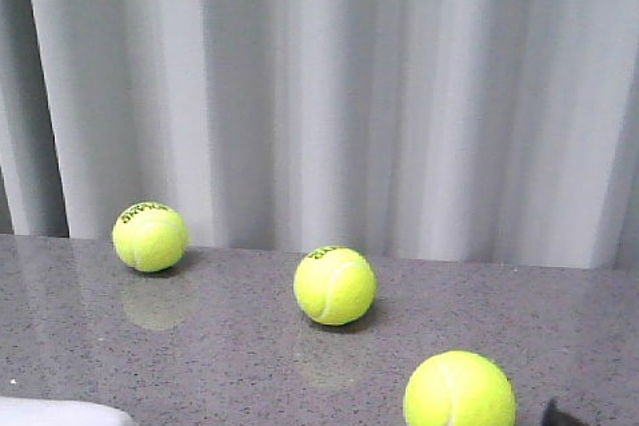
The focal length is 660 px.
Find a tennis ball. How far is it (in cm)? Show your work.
Position in the image: (460, 398)
Edge pixels: (403, 406), (515, 406)
Span in the image = 515 - 403 = 112 px
Real span ~ 6.6 cm
Depth = focal length * real span / span in the image = 660 * 6.6 / 112 = 38.9 cm
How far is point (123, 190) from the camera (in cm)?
71.4
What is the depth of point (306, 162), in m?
0.669
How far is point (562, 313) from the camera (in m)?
0.587
